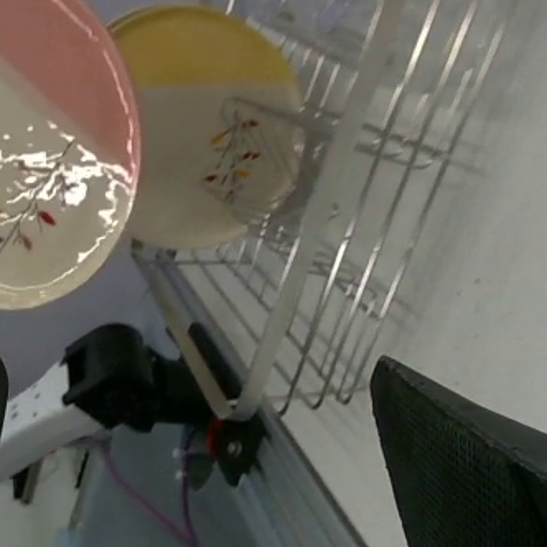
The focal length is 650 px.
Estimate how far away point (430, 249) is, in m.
0.40
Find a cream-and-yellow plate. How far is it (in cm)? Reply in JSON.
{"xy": [219, 98], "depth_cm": 55.1}
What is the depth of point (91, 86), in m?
0.36
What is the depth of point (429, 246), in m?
0.41
